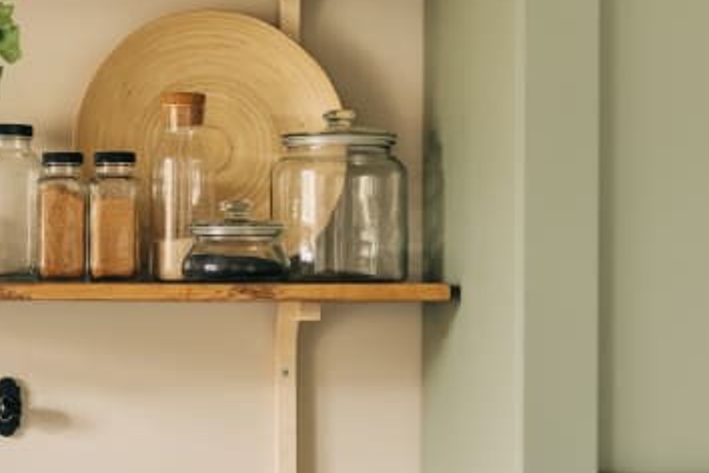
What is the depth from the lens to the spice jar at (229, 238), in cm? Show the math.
Edges: (182, 267), (289, 267)
Physical size parallel to the image plane ≈ 10.8 cm
Apparent size = 289 − 182 = 107 px
Focal length ≈ 2210 px
Distance from the camera = focal length × physical size / apparent size = 2210 × 10.8 / 107 = 223.1 cm
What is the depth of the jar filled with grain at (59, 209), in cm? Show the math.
Edges: (63, 150), (62, 282)
Physical size parallel to the image plane ≈ 13.6 cm
Apparent size = √((63 − 62)² + (282 − 150)²) = 132 px
Distance from the camera = focal length × physical size / apparent size = 2210 × 13.6 / 132 = 227.7 cm
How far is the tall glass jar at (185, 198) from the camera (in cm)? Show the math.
Edges: (179, 90), (179, 281)
Physical size parallel to the image plane ≈ 20.0 cm
Apparent size = 281 − 90 = 191 px
Distance from the camera = focal length × physical size / apparent size = 2210 × 20.0 / 191 = 231.4 cm
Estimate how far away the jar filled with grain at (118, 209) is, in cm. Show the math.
Edges: (115, 151), (115, 282)
Physical size parallel to the image plane ≈ 13.5 cm
Apparent size = 282 − 151 = 131 px
Distance from the camera = focal length × physical size / apparent size = 2210 × 13.5 / 131 = 227.7 cm
